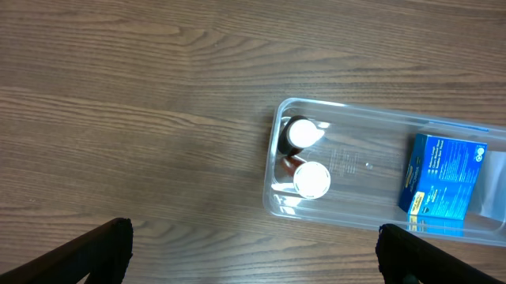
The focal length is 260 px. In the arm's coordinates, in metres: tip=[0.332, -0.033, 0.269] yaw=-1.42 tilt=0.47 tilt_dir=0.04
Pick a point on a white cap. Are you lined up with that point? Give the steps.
White cap: pixel (311, 176)
Spot straight below the gripper: (242, 168)
Offset right in the image ≈ 0.061 m
Offset up in the image ≈ 0.005 m (measured in the arm's xy plane; from this camera angle, the point appears below the landing spot)
Image right, in the arm's axes = (cos(yaw), sin(yaw)) = (cos(-1.42), sin(-1.42)) = (0.150, -0.989)
Image up, in the arm's axes = (-sin(yaw), cos(yaw)) = (0.989, 0.150)
Move = offset right × image right + offset up × image up = 0.061 × (0.150, -0.989) + 0.005 × (0.989, 0.150) = (0.014, -0.060) m
Target = tip + move = (0.332, -0.033) + (0.014, -0.060) = (0.346, -0.093) m
Length of the move = √(0.014² + (-0.060)²) = 0.062 m
Lined up (within 0.02 m)? 0.062 ≥ 0.02, so no
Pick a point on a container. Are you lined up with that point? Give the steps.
Container: pixel (360, 149)
Spot straight below the gripper: (242, 168)
Offset right in the image ≈ 0.175 m
Offset up in the image ≈ 0.029 m
Image right, in the arm's axes = (cos(yaw), sin(yaw)) = (cos(-1.42), sin(-1.42)) = (0.150, -0.989)
Image up, in the arm's axes = (-sin(yaw), cos(yaw)) = (0.989, 0.150)
Move = offset right × image right + offset up × image up = 0.175 × (0.150, -0.989) + 0.029 × (0.989, 0.150) = (0.055, -0.169) m
Target = tip + move = (0.332, -0.033) + (0.055, -0.169) = (0.387, -0.202) m
Length of the move = √(0.055² + (-0.169)²) = 0.178 m
Lined up (within 0.02 m)? 0.178 ≥ 0.02, so no
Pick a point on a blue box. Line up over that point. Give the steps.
Blue box: pixel (447, 158)
Spot straight below the gripper: (242, 168)
Offset right in the image ≈ 0.275 m
Offset up in the image ≈ 0.019 m
Image right, in the arm's axes = (cos(yaw), sin(yaw)) = (cos(-1.42), sin(-1.42)) = (0.150, -0.989)
Image up, in the arm's axes = (-sin(yaw), cos(yaw)) = (0.989, 0.150)
Move = offset right × image right + offset up × image up = 0.275 × (0.150, -0.989) + 0.019 × (0.989, 0.150) = (0.060, -0.269) m
Target = tip + move = (0.332, -0.033) + (0.060, -0.269) = (0.392, -0.302) m
Length of the move = √(0.060² + (-0.269)²) = 0.276 m
Lined up before moving (within 0.02 m)? 0.276 ≥ 0.02, so no
